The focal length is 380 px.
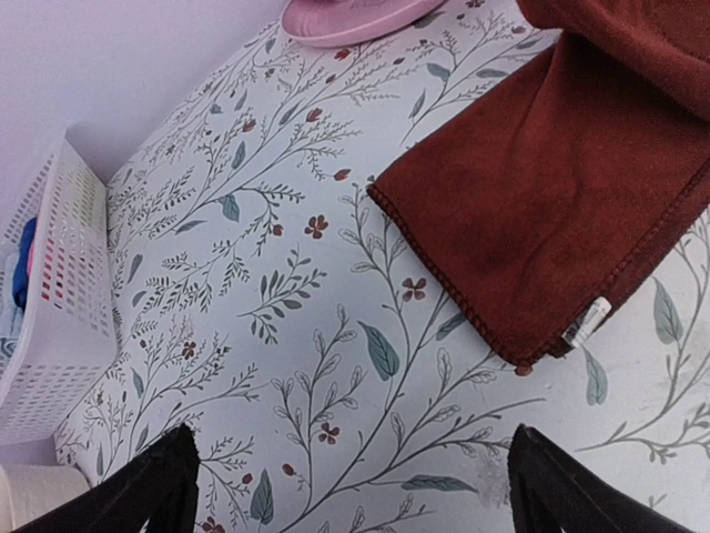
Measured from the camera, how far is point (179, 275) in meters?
0.29

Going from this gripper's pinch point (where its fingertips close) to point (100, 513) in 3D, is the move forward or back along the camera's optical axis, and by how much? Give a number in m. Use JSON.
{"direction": "back", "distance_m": 0.044}

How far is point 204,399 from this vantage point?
22.6 cm

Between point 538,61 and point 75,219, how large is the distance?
0.42m

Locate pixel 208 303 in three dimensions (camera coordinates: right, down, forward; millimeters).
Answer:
(-103, 31, 258)

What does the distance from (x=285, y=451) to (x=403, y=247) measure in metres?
0.13

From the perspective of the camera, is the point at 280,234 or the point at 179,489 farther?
the point at 280,234

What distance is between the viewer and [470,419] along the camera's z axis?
15.5 centimetres

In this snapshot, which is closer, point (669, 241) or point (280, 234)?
point (669, 241)

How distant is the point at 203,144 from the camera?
349mm

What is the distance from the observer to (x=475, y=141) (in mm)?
197

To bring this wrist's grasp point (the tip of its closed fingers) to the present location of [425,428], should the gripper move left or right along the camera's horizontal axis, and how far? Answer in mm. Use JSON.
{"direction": "right", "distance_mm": 34}

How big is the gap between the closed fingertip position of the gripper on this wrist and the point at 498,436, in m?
0.09

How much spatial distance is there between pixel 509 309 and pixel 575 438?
2.56 inches

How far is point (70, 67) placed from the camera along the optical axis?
1.094 ft

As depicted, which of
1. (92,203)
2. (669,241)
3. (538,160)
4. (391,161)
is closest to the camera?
(669,241)

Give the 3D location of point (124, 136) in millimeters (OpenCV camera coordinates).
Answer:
(-313, -172, 439)

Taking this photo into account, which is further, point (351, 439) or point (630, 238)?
point (351, 439)

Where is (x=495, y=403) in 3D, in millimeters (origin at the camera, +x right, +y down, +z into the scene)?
(64, 63, 153)

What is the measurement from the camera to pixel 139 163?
416 mm

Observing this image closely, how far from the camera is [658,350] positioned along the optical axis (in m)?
0.12

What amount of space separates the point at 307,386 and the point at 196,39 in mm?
438

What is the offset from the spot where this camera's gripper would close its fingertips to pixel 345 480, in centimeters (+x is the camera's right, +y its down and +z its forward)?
(-0.3, 5.7, 7.4)

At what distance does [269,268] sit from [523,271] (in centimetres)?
15.6

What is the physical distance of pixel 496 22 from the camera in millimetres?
239

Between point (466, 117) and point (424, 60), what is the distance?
8.4 centimetres

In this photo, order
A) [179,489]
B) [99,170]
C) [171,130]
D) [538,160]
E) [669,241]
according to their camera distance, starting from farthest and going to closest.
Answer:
[99,170] > [171,130] > [538,160] > [669,241] > [179,489]
